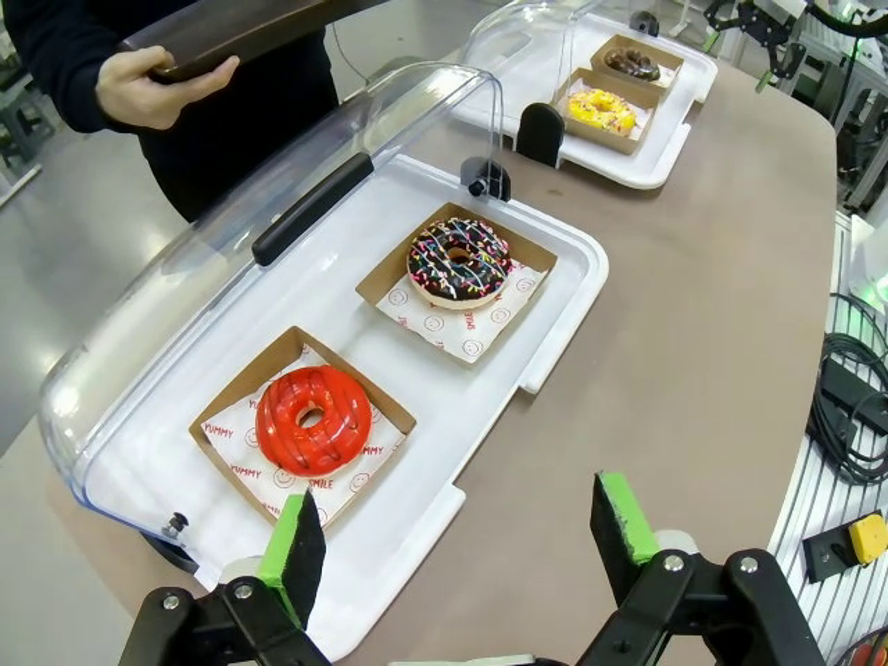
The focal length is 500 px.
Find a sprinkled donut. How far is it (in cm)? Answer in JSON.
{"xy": [458, 260], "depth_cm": 45.1}
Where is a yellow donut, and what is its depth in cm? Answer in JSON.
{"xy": [597, 107], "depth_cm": 59.4}
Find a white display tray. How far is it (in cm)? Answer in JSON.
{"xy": [390, 527], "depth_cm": 36.0}
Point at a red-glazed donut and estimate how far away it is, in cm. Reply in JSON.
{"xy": [315, 450], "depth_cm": 35.8}
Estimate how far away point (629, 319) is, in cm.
46.2
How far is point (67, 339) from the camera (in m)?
1.517
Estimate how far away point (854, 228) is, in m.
0.721
